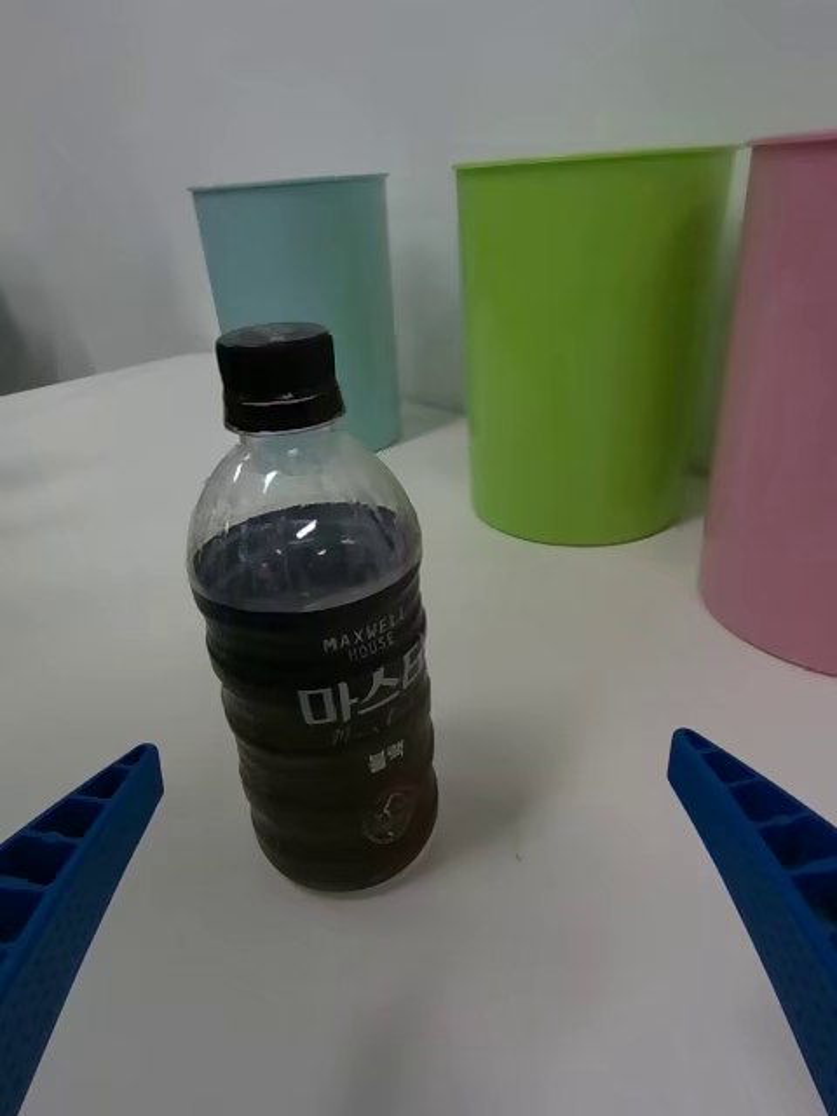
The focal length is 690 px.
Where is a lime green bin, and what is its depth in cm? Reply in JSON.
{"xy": [588, 340], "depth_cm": 38.1}
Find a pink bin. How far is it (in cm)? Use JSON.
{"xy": [782, 401], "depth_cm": 29.3}
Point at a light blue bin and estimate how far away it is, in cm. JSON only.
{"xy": [300, 297], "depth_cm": 53.2}
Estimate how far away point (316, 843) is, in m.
0.22
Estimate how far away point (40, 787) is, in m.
0.29
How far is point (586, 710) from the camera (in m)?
0.31
